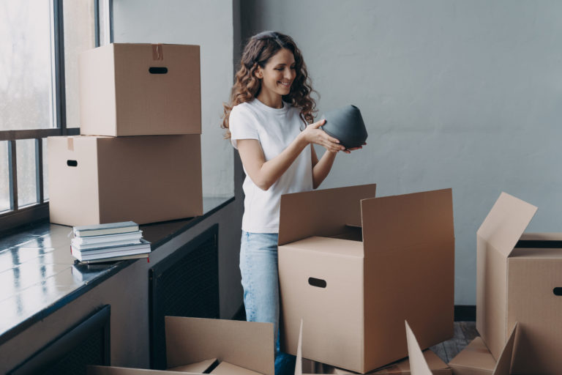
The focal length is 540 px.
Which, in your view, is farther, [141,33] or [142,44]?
[141,33]

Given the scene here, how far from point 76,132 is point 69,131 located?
0.19 feet

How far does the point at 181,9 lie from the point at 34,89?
3.04 feet

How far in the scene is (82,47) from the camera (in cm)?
237

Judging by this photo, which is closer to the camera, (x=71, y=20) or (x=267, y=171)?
(x=267, y=171)

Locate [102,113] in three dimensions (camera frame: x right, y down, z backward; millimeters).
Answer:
(-594, -247, -1802)

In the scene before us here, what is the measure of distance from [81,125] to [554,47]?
2354 mm

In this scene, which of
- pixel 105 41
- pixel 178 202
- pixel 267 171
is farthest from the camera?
pixel 105 41

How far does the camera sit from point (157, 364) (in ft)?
5.90

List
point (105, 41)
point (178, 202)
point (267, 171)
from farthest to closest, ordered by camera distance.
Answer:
point (105, 41) → point (178, 202) → point (267, 171)

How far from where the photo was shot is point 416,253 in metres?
1.43

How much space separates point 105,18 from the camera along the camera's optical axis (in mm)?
2619

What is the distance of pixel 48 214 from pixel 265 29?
5.00 feet

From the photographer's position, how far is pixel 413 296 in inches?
56.7

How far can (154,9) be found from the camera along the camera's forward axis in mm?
2648

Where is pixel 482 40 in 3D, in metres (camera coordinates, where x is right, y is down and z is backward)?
(1.05, -0.77, -2.82)

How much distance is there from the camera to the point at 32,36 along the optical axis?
1.98m

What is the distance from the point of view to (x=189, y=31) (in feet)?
8.71

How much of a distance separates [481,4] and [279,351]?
214cm

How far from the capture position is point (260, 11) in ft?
9.59

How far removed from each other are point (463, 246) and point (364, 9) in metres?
1.38

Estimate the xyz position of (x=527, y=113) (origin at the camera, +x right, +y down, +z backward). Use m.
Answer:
(1.30, -0.39, -2.84)

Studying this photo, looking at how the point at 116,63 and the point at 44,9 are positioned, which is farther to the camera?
the point at 44,9
